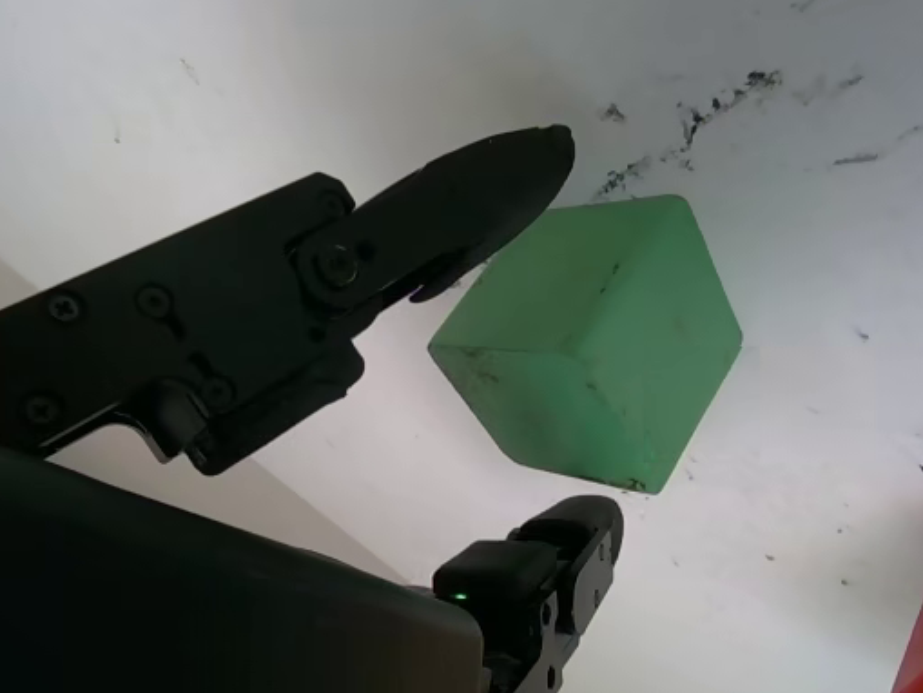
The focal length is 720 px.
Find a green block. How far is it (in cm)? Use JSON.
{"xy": [593, 341], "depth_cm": 14.1}
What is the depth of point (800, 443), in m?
0.199
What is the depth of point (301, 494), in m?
0.723
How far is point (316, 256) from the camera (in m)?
0.090
